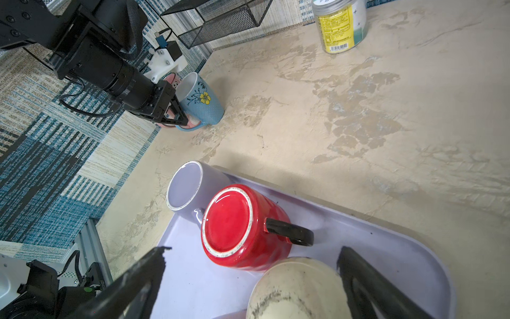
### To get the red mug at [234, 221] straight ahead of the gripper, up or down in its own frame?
down

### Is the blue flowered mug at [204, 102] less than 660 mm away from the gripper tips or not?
yep

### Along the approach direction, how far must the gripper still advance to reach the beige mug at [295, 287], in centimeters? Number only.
1.6

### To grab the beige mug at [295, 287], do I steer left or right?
right

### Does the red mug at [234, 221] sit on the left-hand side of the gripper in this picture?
yep

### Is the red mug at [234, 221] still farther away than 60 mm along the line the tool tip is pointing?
yep

